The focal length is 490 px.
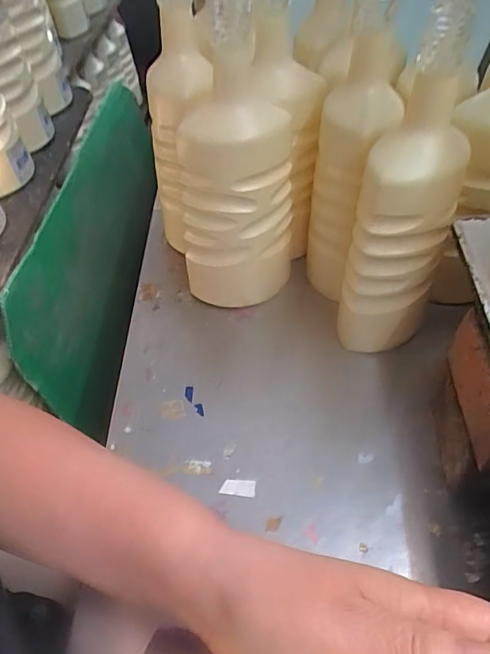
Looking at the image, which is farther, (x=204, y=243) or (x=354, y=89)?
(x=204, y=243)

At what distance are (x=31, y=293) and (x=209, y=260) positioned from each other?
249 millimetres

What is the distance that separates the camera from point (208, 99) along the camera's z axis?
0.46 metres

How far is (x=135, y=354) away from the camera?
0.50 meters

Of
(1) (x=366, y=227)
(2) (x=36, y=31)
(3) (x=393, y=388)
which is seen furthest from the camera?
(2) (x=36, y=31)

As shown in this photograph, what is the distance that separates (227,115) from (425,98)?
146 mm

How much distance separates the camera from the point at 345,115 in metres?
0.46

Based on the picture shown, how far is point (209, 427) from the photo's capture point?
432 millimetres

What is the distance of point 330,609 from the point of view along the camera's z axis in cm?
17.4

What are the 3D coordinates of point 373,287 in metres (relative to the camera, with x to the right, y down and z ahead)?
(0.110, -0.029, 0.441)

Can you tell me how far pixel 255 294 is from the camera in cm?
53.7

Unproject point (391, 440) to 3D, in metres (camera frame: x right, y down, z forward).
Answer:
(0.126, 0.100, 0.417)

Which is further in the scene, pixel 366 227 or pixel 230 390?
pixel 230 390

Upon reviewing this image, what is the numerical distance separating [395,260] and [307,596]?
303mm

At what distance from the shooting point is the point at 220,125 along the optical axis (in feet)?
1.41

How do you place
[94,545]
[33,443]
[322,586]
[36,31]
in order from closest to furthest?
[322,586] → [94,545] → [33,443] → [36,31]

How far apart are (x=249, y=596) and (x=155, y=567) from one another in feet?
0.19

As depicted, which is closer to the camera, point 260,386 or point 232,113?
point 232,113

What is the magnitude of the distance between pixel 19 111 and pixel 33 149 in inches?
2.09

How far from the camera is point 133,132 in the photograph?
2.829 ft

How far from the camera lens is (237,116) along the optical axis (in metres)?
0.42

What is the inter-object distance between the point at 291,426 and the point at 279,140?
241 mm

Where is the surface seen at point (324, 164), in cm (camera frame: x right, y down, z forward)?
(7.0, -13.7, 47.7)
